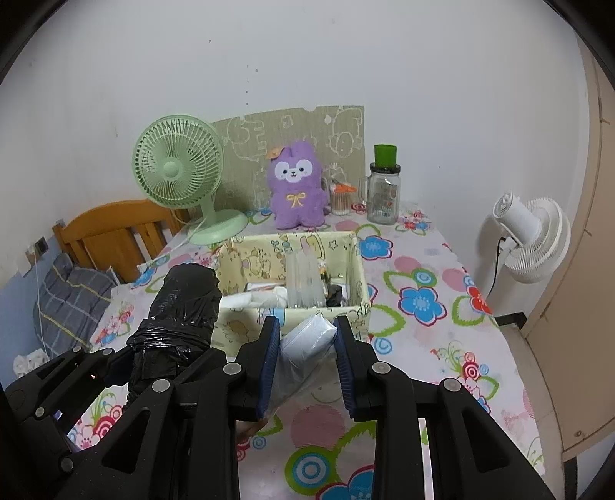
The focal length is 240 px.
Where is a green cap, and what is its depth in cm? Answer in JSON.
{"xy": [385, 153], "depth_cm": 45.6}
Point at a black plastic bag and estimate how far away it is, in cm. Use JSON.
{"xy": [167, 340], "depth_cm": 10.4}
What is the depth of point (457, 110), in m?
0.46
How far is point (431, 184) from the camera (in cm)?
60.7
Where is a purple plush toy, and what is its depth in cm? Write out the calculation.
Pixel: (293, 176)
Opposite edges: (269, 187), (320, 182)
Apparent size = sqrt((320 - 269)**2 + (187 - 182)**2) = 51 px
Physical size ~ 12.4 cm
Depth = focal length * physical size / apparent size = 240 * 12.4 / 51 = 58.4 cm
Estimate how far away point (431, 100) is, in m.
0.46
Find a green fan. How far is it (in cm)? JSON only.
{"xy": [178, 159], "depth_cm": 38.8}
